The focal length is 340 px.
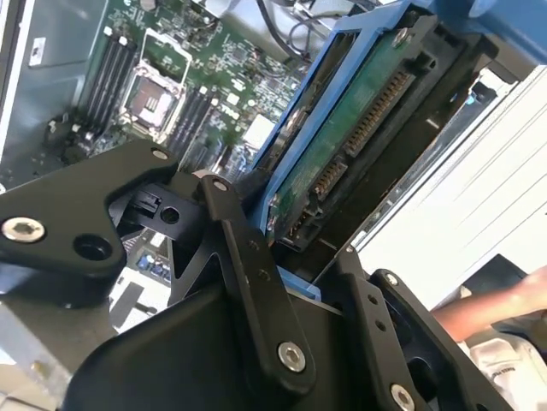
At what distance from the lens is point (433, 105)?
9.5 centimetres

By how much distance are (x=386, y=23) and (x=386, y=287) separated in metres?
0.09

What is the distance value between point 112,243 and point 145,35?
17.88 inches

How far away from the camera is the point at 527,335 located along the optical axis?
1.07 m

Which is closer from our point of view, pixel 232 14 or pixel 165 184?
pixel 165 184

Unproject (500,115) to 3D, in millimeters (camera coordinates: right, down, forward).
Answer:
(324, -126, 475)

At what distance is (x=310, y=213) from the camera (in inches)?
4.40

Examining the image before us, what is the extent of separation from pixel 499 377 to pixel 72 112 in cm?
108.5

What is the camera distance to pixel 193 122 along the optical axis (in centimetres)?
48.9

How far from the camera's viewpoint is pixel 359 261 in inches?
4.90

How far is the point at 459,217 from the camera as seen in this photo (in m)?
0.56

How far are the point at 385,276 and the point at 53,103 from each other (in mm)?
472

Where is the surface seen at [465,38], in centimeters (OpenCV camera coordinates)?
(5.1, -4.4, 8.9)

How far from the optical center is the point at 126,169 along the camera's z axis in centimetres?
9.4

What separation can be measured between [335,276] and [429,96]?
0.06 m

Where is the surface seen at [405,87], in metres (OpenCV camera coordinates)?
(0.038, -0.033, 0.095)

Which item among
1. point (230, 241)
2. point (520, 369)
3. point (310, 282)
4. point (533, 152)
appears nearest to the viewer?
point (230, 241)

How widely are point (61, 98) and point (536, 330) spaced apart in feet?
4.58

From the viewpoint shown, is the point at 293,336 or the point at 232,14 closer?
the point at 293,336

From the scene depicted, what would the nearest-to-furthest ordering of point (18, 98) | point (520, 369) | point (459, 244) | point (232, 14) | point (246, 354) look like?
point (246, 354) < point (18, 98) < point (232, 14) < point (459, 244) < point (520, 369)

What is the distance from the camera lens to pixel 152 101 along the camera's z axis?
480 millimetres

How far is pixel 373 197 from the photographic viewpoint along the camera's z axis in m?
0.11
